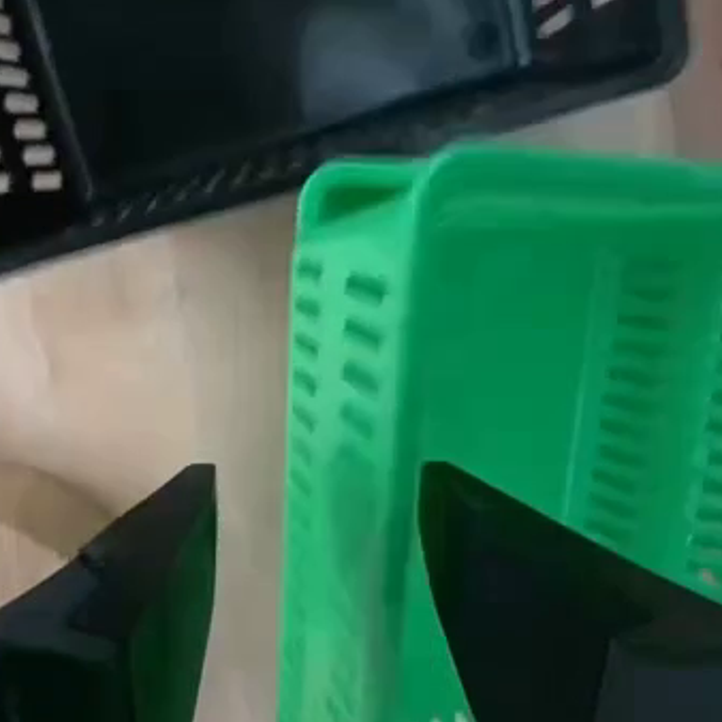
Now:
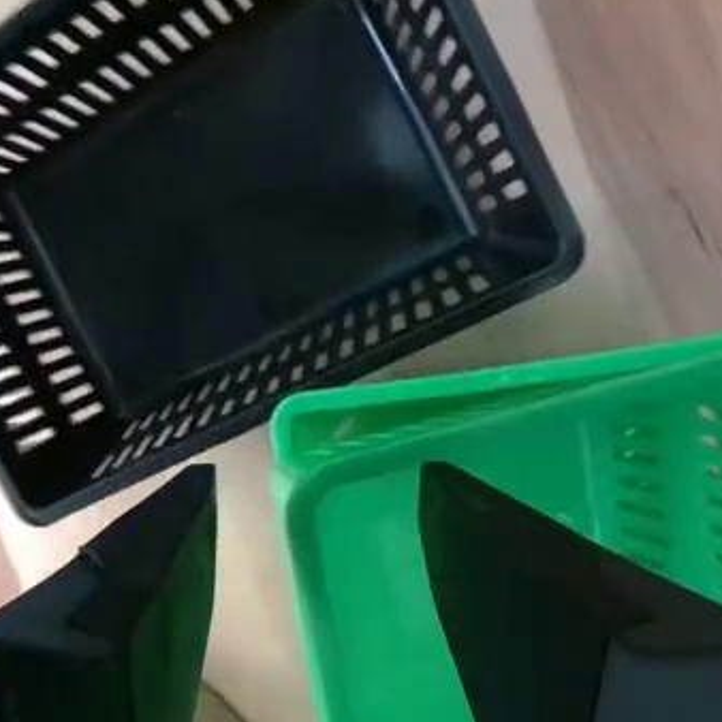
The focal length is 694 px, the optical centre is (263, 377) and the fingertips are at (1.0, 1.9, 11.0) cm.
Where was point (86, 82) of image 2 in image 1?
out of view
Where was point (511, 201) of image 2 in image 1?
[598, 8]
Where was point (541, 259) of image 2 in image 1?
[631, 60]
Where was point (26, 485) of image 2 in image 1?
out of view
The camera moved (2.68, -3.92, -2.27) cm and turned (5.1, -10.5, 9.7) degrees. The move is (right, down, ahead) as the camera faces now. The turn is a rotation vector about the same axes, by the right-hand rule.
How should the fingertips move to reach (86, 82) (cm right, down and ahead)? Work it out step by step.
Match in image 1: out of view, so can't triangulate
Depth ≈ 19.9 cm
Right of the camera = (x - centre x) · depth / focal length = (86 - 263) · 19.9 / 694 = -5.1 cm
Down from the camera = (y - centre y) · depth / focal length = (82 - 377) · 19.9 / 694 = -8.5 cm
Offset = (right, down, depth) - fingertips = (-5.1, -8.5, 19.9) - (1.0, 1.9, 11.0) = (-6.1, -10.4, 8.9) cm
Would closing now pinch that exact spot? no
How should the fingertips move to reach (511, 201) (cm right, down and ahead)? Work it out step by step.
Match in image 1: (598, 8)
Lens distortion: small
With the camera's turn undone = (598, 8) rotated by (-5.1, 10.5, -9.7) degrees = (680, -13)
Disparity in y = -13 - 201 = -214 px
Pixels from centre = -13 - 377 = -390 px
Depth = (focal length · move down - pixels from centre · move ahead) / disparity = (694 · (-3.92) - (-390) · (-2.27)) / (-214) = (-2720.48 - 885.3) / (-214) = -3605.78 / (-214) = 16.8 cm
Right of the camera = (x - centre x) · depth / focal length = (511 - 263) · 16.8 / 694 = 6.0 cm
Down from the camera = (y - centre y) · depth / focal length = (201 - 377) · 16.8 / 694 = -4.3 cm
Offset = (right, down, depth) - fingertips = (6.0, -4.3, 16.8) - (1.0, 1.9, 11.0) = (5.0, -6.2, 5.8) cm
Would closing now pinch that exact spot? no
